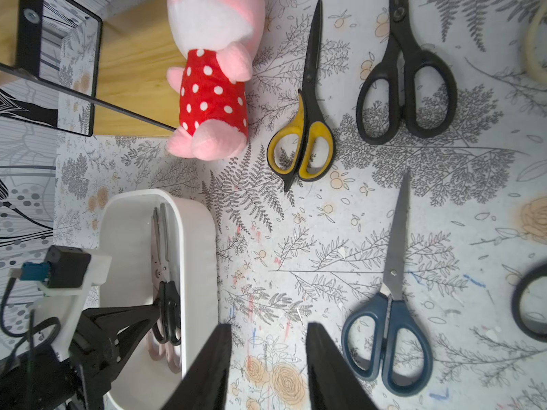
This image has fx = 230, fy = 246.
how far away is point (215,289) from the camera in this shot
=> Estimated at 27.6 centimetres.
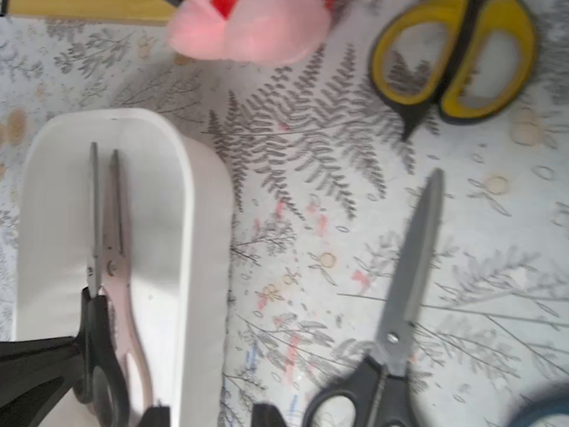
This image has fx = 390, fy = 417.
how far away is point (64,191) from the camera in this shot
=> Estimated at 29.0 centimetres.
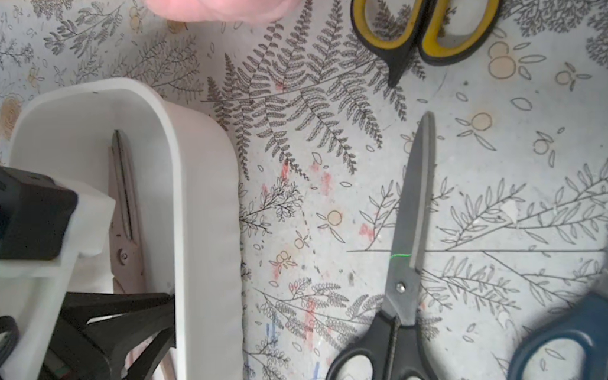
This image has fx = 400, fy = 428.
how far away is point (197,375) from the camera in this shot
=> Estimated at 20.2 centimetres.
